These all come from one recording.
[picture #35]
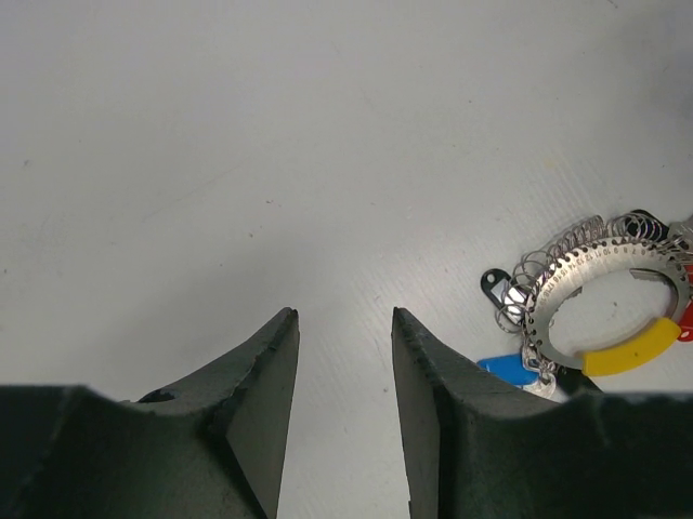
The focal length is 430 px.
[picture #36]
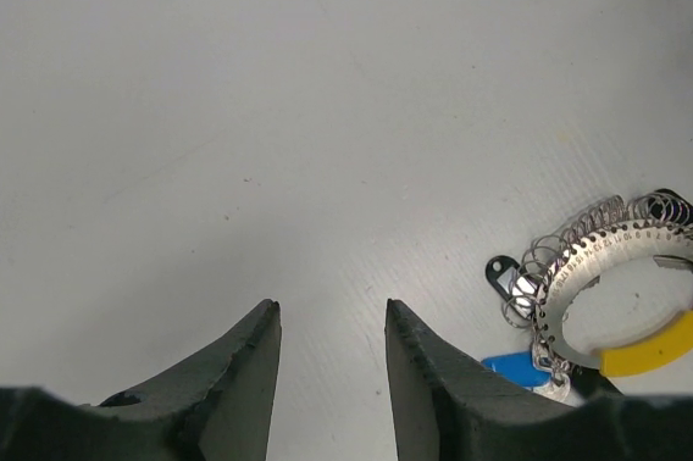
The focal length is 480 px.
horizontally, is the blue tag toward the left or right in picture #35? right
